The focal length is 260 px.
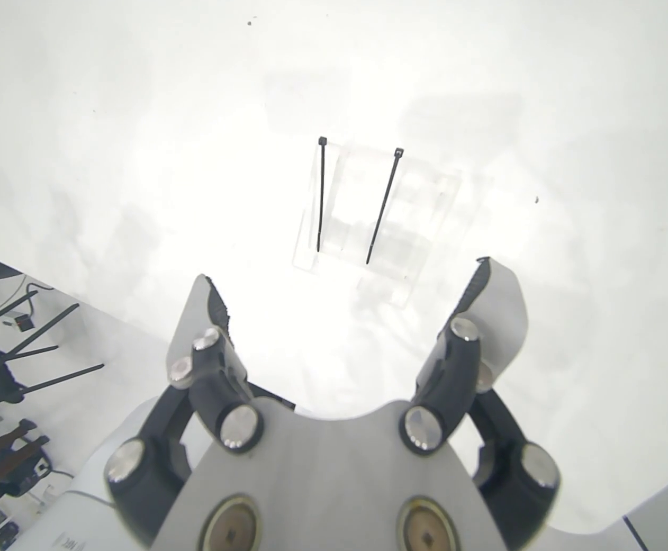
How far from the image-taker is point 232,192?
0.748 ft

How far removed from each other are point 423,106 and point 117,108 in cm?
29.4

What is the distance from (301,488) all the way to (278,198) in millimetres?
204

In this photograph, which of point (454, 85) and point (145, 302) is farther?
point (145, 302)

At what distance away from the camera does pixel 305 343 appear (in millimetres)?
262

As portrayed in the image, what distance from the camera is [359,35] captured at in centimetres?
15.3

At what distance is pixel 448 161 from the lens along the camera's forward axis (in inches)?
6.48

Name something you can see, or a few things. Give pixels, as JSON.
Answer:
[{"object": "clear holder", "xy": [425, 219]}]

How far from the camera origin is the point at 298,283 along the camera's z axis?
0.784 feet

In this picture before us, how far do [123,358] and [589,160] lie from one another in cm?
246.9

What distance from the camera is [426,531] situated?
4.6cm

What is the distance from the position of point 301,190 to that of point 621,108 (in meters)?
0.210

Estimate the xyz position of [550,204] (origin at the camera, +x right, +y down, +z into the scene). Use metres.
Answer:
(0.148, -0.049, 0.155)

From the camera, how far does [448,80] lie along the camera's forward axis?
0.484 ft

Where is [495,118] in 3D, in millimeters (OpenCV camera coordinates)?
(106, -103, 148)

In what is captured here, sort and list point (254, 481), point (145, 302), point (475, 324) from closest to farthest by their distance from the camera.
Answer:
point (254, 481) → point (475, 324) → point (145, 302)

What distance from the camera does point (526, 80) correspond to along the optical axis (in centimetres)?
13.6

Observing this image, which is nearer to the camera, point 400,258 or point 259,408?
point 259,408
